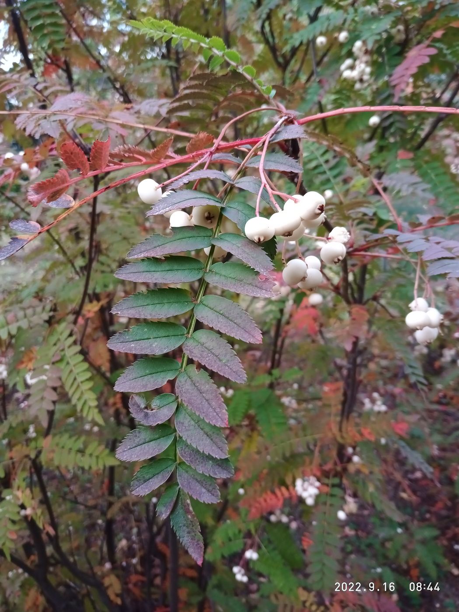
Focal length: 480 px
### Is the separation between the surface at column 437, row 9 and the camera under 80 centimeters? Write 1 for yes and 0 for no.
1

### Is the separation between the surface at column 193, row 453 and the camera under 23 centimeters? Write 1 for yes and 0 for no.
1

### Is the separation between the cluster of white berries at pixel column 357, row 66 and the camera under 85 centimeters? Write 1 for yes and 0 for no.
1

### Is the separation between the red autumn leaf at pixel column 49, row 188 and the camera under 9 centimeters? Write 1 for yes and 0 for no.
0

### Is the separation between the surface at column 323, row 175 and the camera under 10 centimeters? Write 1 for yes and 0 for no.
0

